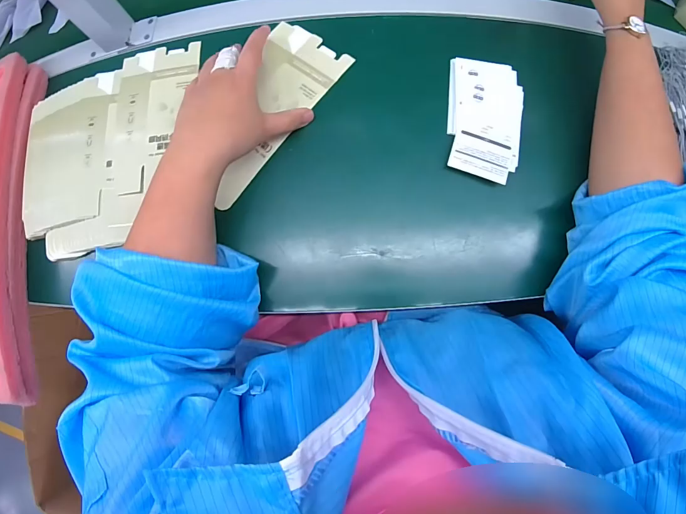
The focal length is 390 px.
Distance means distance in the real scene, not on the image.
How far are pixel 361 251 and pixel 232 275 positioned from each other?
0.115 m

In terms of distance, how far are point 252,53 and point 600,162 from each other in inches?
12.99

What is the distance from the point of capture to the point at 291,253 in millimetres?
347

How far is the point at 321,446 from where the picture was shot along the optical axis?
0.180 meters

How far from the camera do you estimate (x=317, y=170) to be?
34.0 cm

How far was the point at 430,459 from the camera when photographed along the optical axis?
211 mm

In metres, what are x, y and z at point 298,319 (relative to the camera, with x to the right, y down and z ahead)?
(-0.055, 0.078, 0.474)

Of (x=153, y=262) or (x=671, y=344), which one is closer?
(x=671, y=344)

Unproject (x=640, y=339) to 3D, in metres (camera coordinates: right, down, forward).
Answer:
(0.176, 0.053, 0.177)

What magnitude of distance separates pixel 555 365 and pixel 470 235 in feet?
0.486

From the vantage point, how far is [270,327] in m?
0.497

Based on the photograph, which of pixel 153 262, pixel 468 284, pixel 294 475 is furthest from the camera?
pixel 468 284

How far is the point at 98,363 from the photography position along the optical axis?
0.852 ft

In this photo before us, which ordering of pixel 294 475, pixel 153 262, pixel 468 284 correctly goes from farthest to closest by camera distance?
1. pixel 468 284
2. pixel 153 262
3. pixel 294 475

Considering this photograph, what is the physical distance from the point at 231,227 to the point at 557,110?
0.341 meters

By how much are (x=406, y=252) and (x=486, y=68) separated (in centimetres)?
19.7

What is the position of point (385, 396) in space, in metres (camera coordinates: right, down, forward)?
(0.030, 0.101, 0.267)

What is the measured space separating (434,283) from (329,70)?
0.744 feet

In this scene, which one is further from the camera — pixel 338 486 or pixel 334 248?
pixel 334 248

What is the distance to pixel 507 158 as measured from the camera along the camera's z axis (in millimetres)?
320

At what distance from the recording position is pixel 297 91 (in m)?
0.347

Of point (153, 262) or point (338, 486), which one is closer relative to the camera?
point (338, 486)

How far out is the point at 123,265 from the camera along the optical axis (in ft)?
0.866
